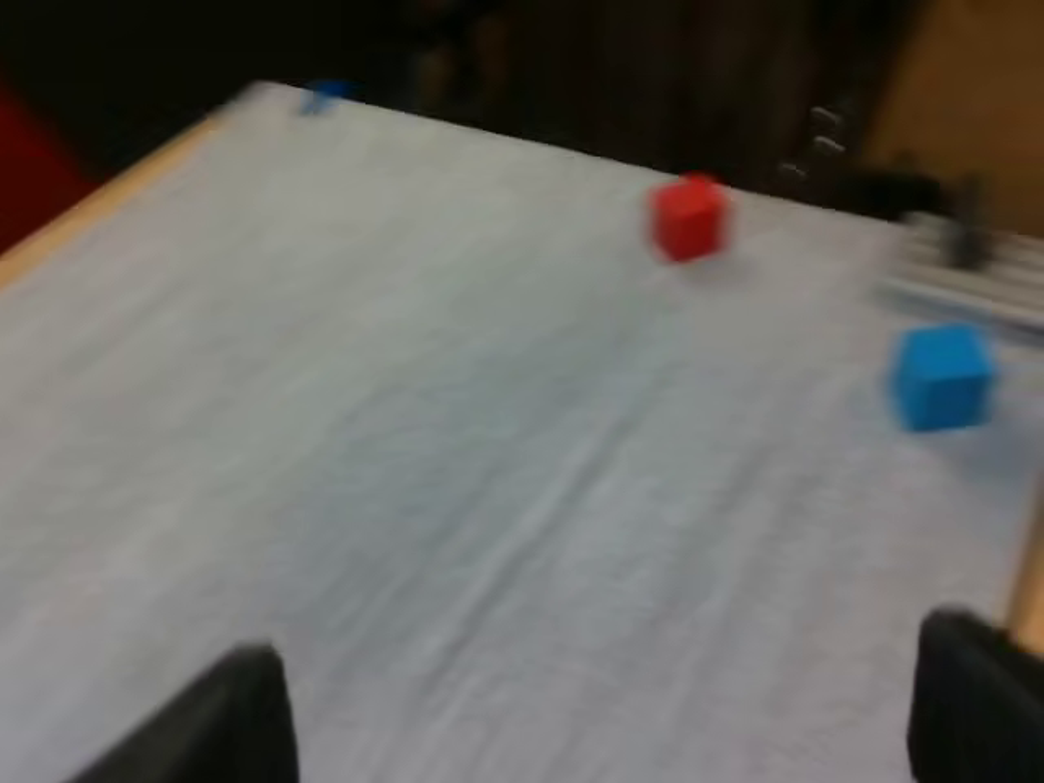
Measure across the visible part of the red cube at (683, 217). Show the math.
True span ≈ 4.5 cm
Edges: (650, 217), (728, 217)
Apparent span = 728 − 650 = 78 px
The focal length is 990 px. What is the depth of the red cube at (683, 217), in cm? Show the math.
Distance = focal length × true span / apparent span = 990 × 4.5 / 78 = 57.1 cm
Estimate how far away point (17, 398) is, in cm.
53.0
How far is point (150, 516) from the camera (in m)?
0.47
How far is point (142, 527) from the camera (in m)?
0.47
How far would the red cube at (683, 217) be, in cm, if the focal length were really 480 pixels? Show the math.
Distance = focal length × true span / apparent span = 480 × 4.5 / 78 = 27.7 cm
